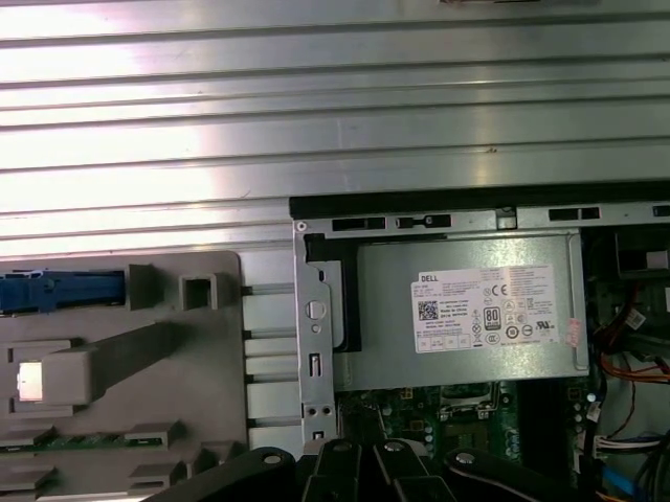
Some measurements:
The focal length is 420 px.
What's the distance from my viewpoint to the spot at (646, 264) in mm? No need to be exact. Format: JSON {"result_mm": 226}
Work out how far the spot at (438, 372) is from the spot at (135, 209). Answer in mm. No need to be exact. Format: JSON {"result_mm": 302}
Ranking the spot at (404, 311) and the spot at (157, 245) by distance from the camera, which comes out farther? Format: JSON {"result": "spot at (157, 245)"}
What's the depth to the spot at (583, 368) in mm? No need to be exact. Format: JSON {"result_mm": 218}
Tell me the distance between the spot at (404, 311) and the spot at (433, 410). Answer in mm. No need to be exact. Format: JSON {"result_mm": 178}
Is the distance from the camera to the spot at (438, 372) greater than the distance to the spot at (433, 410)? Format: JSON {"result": false}
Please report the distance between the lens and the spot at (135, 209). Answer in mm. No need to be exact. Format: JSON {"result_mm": 375}
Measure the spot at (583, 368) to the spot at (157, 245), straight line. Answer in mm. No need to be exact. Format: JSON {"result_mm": 340}
